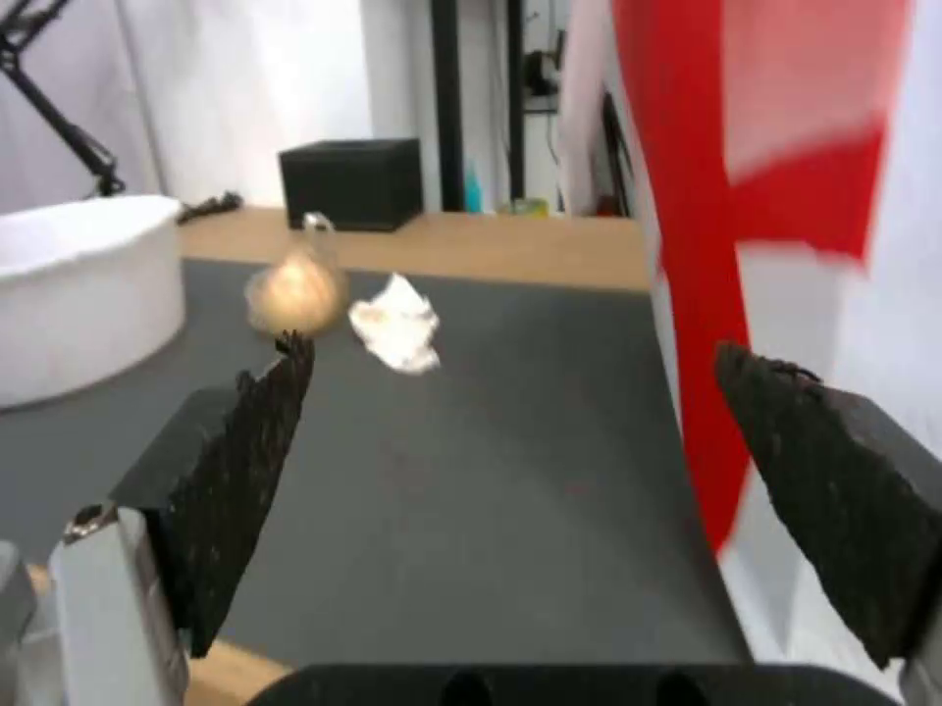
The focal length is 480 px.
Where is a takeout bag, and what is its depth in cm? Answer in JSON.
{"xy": [786, 197], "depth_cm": 14.7}
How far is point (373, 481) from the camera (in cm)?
31.1
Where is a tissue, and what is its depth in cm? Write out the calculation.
Position in the image: (396, 325)
Edge pixels: (371, 352), (432, 307)
Size in pixels = √((432 - 371)² + (352 - 307)²) = 76 px
Actual size ≈ 6.8 cm
Distance = focal length × actual size / size in pixels = 480 × 6.8 / 76 = 42.9 cm
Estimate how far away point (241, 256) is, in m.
0.71
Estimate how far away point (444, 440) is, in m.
0.34
